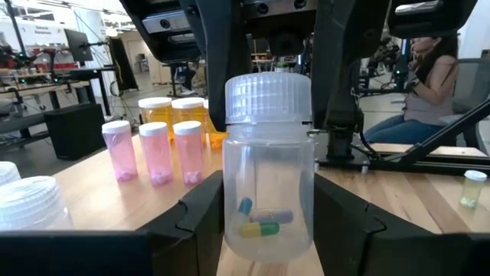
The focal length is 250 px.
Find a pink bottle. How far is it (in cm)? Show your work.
Position in the image: (157, 149)
Edges: (151, 123), (162, 184)
Span in the image = √((162 − 151)² + (184 − 123)²) = 62 px
True span ≈ 6.4 cm
Distance = focal length × true span ÷ span in the image = 250 × 6.4 ÷ 62 = 25.8 cm
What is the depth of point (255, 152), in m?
0.089
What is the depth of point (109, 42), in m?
4.445
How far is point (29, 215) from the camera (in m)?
0.133
